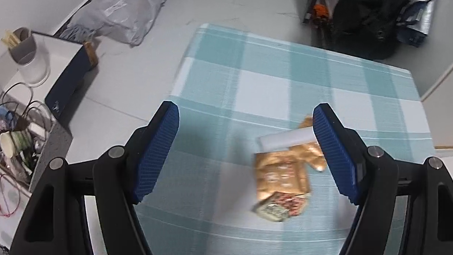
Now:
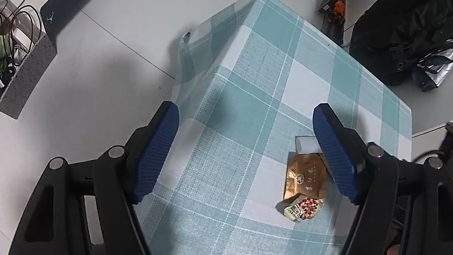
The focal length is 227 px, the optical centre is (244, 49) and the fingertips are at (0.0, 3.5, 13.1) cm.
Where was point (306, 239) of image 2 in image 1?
[303, 238]
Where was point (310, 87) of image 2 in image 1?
[265, 89]
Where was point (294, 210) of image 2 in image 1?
[273, 210]
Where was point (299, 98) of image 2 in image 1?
[255, 102]
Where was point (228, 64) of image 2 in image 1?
[176, 92]
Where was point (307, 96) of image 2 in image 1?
[263, 97]
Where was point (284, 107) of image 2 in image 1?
[239, 114]
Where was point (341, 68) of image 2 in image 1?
[302, 60]
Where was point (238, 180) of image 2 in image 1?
[202, 188]
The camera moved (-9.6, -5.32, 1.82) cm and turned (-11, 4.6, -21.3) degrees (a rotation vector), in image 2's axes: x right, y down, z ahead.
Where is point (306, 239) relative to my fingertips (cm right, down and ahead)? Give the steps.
Match in image 1: (303, 238)
Lens distortion: too large to triangulate
Depth ≈ 19.0 cm
Right of the camera ≈ 7.4 cm
Down from the camera ≈ 22.4 cm
From the fingertips = (right, down, depth) − fingertips = (7.4, 22.4, 19.0) − (0.0, 3.5, 13.1) = (7.4, 18.9, 5.9) cm
Between the fingers? no
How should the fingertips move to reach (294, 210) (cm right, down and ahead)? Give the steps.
Match in image 1: (273, 210)
Lens distortion: too large to triangulate
Depth ≈ 19.5 cm
Right of the camera ≈ 5.4 cm
Down from the camera ≈ 17.4 cm
From the fingertips = (right, down, depth) − fingertips = (5.4, 17.4, 19.5) − (0.0, 3.5, 13.1) = (5.4, 13.9, 6.4) cm
Between the fingers? no
